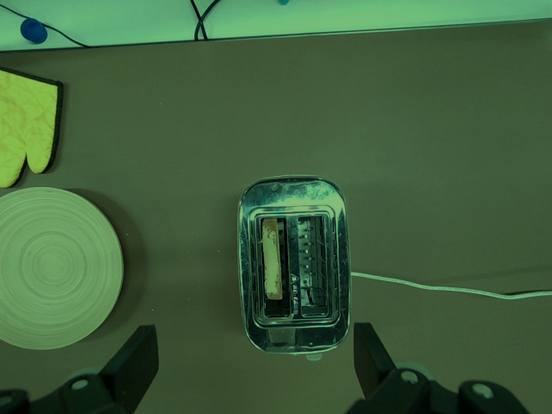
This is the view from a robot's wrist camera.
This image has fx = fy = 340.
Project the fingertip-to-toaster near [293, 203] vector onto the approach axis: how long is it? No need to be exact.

12 in

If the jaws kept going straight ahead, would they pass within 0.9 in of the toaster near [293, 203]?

no

